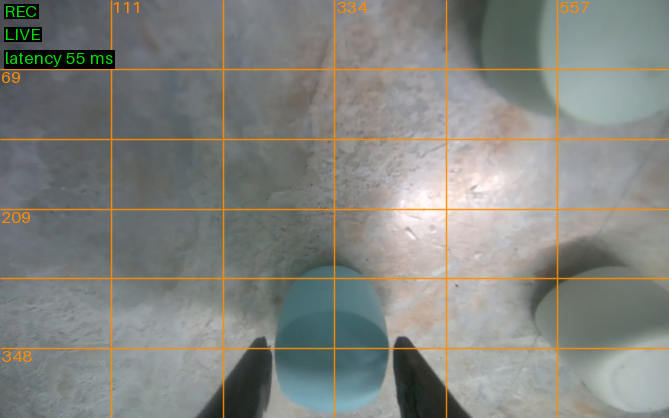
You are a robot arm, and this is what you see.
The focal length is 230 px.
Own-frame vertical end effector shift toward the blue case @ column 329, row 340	up
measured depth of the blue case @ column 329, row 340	0.076m
